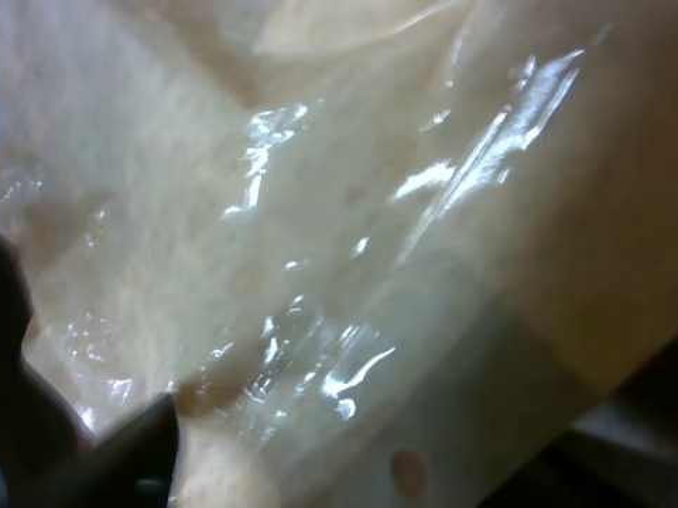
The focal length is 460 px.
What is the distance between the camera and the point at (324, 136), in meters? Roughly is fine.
Around 0.09 meters.
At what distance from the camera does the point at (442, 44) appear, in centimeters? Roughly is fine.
Around 7 centimeters.
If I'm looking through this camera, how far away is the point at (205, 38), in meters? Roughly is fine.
Around 0.11 meters.
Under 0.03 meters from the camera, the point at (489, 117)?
No.
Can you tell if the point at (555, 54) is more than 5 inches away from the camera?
No.
